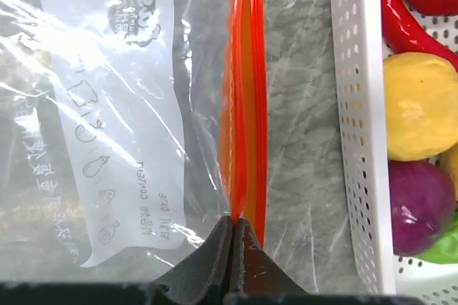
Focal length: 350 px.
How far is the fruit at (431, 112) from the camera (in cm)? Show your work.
Physical size ≈ 6.5 cm
Edges: (428, 54), (434, 155)
Size in pixels = sqrt((434 - 428)^2 + (155 - 54)^2) = 101 px
Distance = focal length * physical size / size in pixels = 350 * 6.5 / 101 = 22.5 cm
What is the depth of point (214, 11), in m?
0.237
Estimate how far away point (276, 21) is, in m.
0.249
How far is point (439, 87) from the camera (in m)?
0.212
